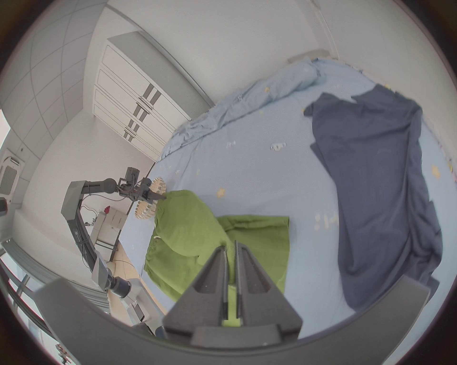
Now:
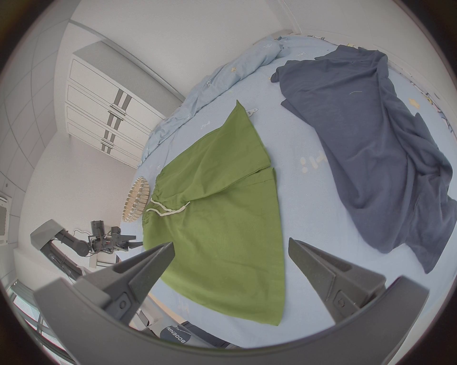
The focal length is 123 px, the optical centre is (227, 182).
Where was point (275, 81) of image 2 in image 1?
[308, 114]
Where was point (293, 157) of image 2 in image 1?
[309, 211]
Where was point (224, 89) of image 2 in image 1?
[255, 108]
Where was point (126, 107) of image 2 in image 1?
[155, 102]
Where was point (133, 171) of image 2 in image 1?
[151, 163]
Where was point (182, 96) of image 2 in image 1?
[211, 100]
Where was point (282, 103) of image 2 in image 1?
[311, 146]
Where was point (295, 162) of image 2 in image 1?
[309, 216]
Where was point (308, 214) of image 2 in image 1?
[308, 268]
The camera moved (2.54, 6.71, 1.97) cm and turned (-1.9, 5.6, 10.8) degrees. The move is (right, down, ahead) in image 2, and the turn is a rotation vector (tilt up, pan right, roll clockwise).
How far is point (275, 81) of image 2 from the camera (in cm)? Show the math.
In image 1: (308, 114)
Lens distortion: too large to triangulate
Estimated depth: about 33.1 cm
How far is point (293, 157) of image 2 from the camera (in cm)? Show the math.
In image 1: (309, 211)
Lens distortion: too large to triangulate
Estimated depth: about 21.2 cm
